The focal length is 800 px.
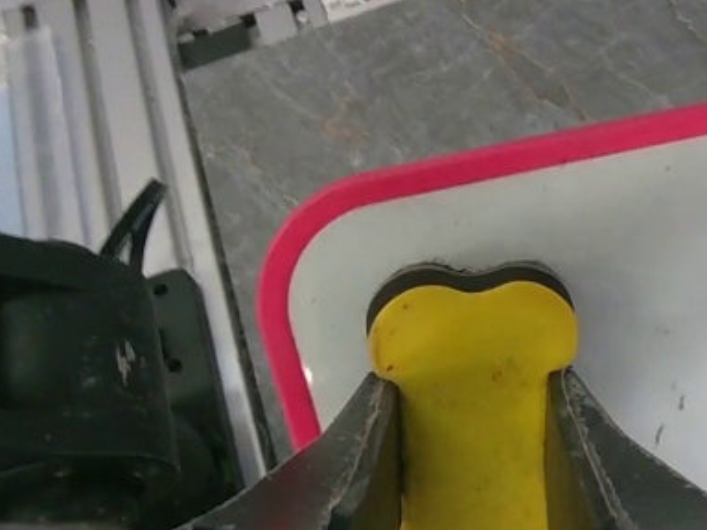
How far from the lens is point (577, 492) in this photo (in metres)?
0.09

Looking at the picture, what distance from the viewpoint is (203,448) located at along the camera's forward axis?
33.5 cm

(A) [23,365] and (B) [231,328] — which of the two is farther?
(B) [231,328]

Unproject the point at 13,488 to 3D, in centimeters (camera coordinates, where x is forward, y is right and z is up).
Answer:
(21.5, -8.4, -5.7)

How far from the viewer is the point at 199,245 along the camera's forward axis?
406 millimetres

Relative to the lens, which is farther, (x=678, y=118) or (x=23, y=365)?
(x=23, y=365)

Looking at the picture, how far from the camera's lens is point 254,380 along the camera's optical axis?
370 mm

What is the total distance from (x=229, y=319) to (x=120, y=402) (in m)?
0.15

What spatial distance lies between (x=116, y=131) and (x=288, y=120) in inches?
3.66

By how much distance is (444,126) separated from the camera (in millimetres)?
408

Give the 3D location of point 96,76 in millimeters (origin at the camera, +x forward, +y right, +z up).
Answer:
(477, -140, 105)

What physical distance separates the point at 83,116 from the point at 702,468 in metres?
0.39

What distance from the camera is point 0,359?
0.22 m

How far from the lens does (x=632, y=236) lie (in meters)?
0.14

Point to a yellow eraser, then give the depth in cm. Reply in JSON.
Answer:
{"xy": [474, 341], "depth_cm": 13.5}

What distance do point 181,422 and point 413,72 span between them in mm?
216

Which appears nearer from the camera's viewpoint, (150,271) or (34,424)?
(34,424)

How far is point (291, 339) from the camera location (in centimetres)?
15.3
